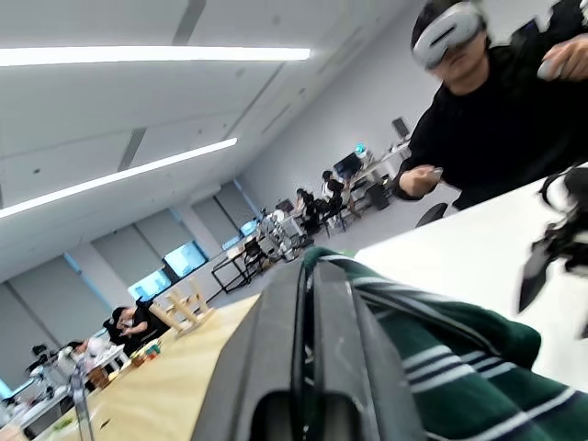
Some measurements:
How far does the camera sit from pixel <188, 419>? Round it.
55cm

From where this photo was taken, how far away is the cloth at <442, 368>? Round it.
8cm

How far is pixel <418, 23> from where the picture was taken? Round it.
77cm

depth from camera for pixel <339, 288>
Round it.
7cm

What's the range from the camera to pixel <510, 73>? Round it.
79cm

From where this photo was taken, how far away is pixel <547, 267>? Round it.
23cm

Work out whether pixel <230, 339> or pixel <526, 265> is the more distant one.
pixel <526, 265>

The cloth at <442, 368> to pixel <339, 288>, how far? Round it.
4cm

